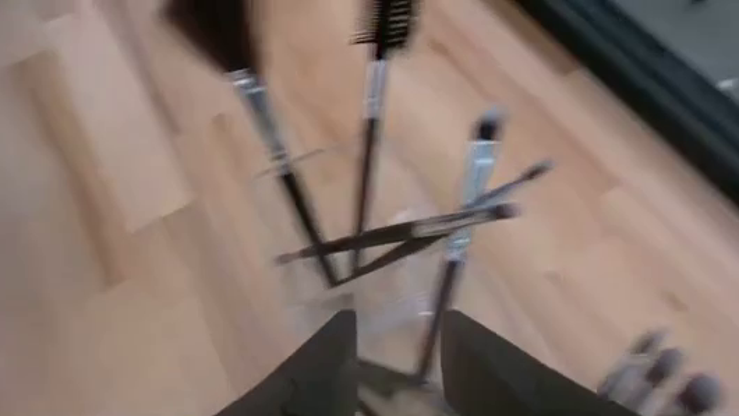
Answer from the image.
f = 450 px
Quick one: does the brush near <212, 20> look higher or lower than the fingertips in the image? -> higher
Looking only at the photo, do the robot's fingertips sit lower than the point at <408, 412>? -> no
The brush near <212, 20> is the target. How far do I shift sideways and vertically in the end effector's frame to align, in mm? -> left by 53; up by 73
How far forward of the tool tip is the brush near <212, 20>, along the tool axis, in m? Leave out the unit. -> 0.050
